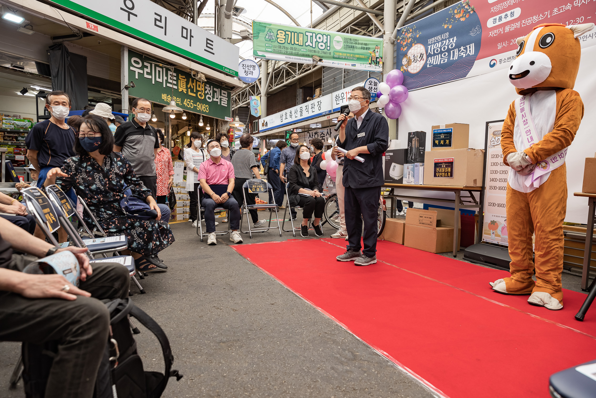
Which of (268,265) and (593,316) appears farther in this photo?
(268,265)

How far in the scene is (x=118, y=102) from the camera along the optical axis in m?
9.62

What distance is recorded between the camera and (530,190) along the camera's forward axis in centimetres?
254

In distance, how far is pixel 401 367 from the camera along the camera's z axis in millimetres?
1665

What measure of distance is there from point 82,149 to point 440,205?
4609 millimetres

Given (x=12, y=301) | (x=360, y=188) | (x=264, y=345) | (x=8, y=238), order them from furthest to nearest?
(x=360, y=188) → (x=264, y=345) → (x=8, y=238) → (x=12, y=301)

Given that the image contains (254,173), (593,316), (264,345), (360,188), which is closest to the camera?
(264,345)

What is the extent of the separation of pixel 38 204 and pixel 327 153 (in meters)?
4.17

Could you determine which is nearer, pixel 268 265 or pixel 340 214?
pixel 268 265

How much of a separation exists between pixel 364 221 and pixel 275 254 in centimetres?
117

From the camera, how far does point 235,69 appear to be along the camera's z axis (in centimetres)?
895

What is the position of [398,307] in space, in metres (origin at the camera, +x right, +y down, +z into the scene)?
(0.74, 0.79, 2.43)

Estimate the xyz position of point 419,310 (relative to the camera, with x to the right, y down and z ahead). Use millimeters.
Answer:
(870, 795, 2381)

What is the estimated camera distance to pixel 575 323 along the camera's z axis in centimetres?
218

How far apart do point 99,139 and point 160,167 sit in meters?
2.63

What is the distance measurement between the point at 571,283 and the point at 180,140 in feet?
35.0

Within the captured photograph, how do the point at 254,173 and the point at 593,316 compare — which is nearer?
the point at 593,316

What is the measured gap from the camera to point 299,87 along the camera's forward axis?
18.9 m

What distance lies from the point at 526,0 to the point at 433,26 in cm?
135

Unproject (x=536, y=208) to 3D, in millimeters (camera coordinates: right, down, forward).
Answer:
(1799, 68, 2508)

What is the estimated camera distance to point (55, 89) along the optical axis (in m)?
6.00

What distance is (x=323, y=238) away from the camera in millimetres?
5047

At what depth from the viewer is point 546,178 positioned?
2469 mm
